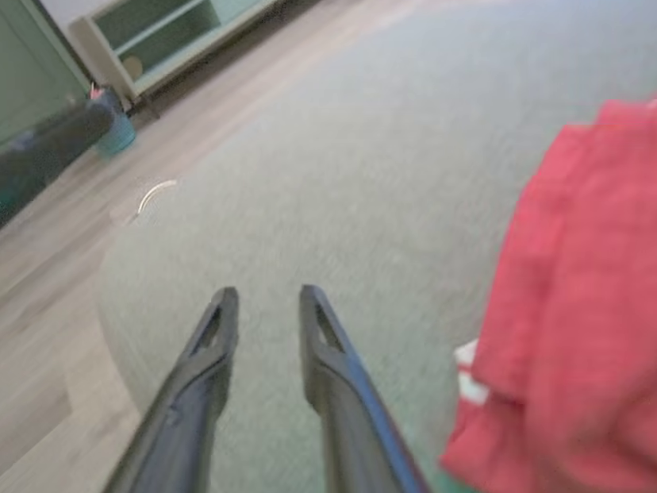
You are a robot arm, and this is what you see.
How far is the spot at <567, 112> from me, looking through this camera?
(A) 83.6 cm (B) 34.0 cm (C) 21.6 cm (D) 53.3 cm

(C)

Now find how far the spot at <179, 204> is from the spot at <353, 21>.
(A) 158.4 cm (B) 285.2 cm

(A)

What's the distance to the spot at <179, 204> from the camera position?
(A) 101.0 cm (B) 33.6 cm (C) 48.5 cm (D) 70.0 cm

(B)

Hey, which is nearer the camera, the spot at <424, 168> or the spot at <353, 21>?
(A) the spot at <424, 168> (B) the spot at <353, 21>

(A)

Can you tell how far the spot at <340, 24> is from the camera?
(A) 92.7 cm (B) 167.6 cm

(B)

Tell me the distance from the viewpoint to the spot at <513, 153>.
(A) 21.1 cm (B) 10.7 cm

(A)

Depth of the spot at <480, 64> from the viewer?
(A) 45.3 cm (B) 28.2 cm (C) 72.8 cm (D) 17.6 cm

(B)

